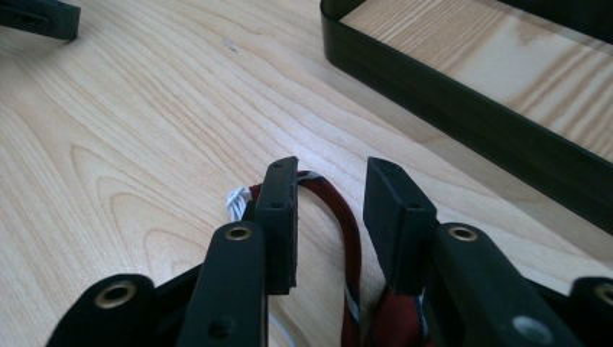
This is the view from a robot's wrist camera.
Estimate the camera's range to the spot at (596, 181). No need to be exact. 114 mm
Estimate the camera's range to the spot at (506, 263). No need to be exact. 60 mm
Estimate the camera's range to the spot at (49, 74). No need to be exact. 204 mm
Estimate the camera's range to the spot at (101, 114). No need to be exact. 182 mm
